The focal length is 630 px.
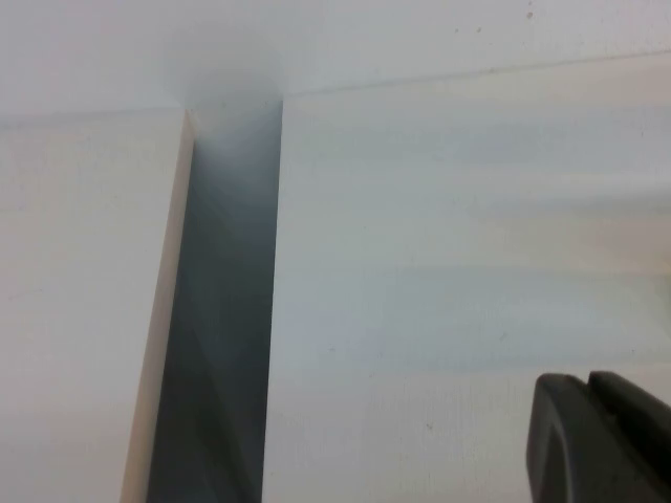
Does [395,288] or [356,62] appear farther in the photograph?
[356,62]

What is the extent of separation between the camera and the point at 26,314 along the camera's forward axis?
403mm

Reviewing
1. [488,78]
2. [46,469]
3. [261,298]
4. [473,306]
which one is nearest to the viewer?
[46,469]

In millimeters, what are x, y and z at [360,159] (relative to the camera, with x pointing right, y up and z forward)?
(22, 79, 502)

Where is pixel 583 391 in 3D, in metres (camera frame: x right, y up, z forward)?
(0.040, -0.021, 0.101)

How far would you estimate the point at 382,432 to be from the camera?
0.990ft

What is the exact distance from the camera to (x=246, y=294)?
0.79 metres

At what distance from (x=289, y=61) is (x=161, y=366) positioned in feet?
1.09

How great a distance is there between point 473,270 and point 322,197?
134 mm

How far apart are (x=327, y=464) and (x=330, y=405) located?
3.3 centimetres

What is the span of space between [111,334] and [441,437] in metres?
0.20

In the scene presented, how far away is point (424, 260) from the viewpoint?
1.300 feet

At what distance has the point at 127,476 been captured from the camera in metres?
0.30

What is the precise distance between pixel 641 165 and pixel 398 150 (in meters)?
0.17

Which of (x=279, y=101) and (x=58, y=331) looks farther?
(x=279, y=101)

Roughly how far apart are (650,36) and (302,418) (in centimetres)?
49.6

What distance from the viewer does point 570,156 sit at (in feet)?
1.54

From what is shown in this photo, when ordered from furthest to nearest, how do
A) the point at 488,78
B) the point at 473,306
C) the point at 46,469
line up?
1. the point at 488,78
2. the point at 473,306
3. the point at 46,469

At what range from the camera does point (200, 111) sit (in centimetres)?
63.4

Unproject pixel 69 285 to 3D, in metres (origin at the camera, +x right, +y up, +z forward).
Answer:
(-0.174, -0.017, 0.422)

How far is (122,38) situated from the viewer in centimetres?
58.8

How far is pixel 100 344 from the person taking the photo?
0.38 m
